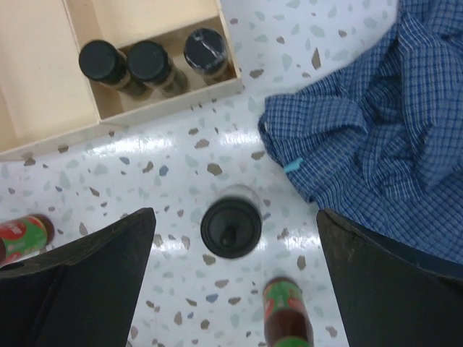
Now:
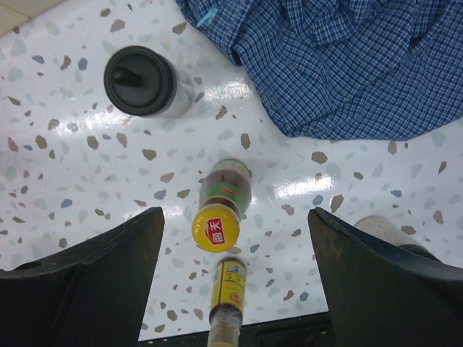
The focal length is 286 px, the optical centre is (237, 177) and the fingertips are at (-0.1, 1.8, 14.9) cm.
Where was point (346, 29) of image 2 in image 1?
[414, 190]
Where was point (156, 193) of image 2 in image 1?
[208, 296]
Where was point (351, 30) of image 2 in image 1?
[419, 192]
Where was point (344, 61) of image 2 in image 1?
[406, 212]
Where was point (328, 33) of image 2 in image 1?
[398, 191]
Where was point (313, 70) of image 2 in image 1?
[378, 218]
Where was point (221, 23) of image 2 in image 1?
[304, 172]
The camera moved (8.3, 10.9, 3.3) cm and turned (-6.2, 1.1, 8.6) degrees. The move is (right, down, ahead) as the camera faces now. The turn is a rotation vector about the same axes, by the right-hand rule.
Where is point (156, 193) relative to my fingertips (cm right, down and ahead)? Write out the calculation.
Match in image 1: (208, 296)
Lens distortion: small
With the camera's turn undone = (208, 296) rotated by (6.2, -1.1, -8.6) degrees = (219, 265)
Shift in y = 265 − 193 = 72 px
Pixels from centre = 265 − 177 = 88 px
Depth = (focal length × move down − pixels from centre × move ahead) / shift = (286 × 10.9 − 88 × 3.3) / 72 = (3117.4 − 290.4) / 72 = 2827 / 72 = 39.3 cm
Right of the camera = (x − centre x) × depth / focal length = (156 − 237) × 39.3 / 286 = -11.1 cm
Down from the camera = (y − centre y) × depth / focal length = (193 − 177) × 39.3 / 286 = 2.2 cm
Offset = (right, down, depth) − fingertips = (-11.1, 2.2, 39.3) − (-0.1, 1.8, 14.9) = (-11.0, 0.4, 24.4) cm
If I closed now, would that point be between the fingertips? no
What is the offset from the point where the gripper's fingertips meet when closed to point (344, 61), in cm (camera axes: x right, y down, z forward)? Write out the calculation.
Match in image 1: (406, 212)
Lens distortion: small
With the camera's turn undone = (406, 212) rotated by (6.2, -1.1, -8.6) degrees = (399, 156)
Shift in y = 156 − 61 = 95 px
Pixels from centre = 156 − 177 = -21 px
Depth = (focal length × move down − pixels from centre × move ahead) / shift = (286 × 10.9 − (-21) × 3.3) / 95 = (3117.4 − (-69.3)) / 95 = 3186.7 / 95 = 33.5 cm
Right of the camera ≈ 12.8 cm
Down from the camera ≈ -13.8 cm
Offset = (right, down, depth) − fingertips = (12.8, -13.8, 33.5) − (-0.1, 1.8, 14.9) = (12.9, -15.6, 18.6) cm
If I closed now, would that point be between the fingertips? no
